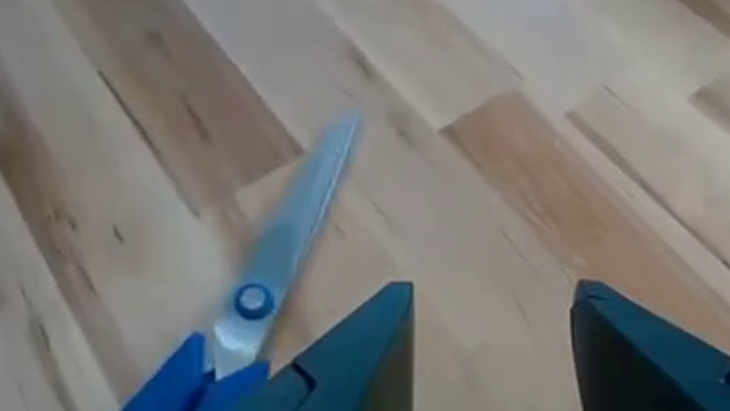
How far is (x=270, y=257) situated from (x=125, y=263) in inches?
1.78

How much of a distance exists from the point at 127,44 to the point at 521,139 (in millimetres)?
157

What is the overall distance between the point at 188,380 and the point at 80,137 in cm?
10.5

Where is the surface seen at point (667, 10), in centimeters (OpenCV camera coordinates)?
(13.2, -8.5, 26.7)

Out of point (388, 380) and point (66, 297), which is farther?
point (66, 297)

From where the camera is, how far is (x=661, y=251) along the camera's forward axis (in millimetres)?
205

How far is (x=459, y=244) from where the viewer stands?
0.21 meters

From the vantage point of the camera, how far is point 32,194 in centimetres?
22.6

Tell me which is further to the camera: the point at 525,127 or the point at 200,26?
the point at 200,26

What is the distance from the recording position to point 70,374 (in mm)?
192

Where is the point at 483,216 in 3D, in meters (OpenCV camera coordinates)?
(0.040, 0.004, 0.215)

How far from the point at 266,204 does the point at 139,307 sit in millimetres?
50

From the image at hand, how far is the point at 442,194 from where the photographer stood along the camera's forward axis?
8.67 inches

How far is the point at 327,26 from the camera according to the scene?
266 mm

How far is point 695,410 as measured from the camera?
0.06 metres

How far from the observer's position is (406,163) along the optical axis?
0.23 m

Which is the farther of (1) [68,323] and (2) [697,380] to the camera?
(1) [68,323]

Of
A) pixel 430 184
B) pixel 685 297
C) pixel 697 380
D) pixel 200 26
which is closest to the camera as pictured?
pixel 697 380

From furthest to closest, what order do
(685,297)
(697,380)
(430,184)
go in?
(430,184) > (685,297) > (697,380)

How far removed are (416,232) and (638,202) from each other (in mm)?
78

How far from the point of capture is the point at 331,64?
255mm

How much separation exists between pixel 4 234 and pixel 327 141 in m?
0.11

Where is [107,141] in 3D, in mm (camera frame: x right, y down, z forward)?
(-89, -23, 237)
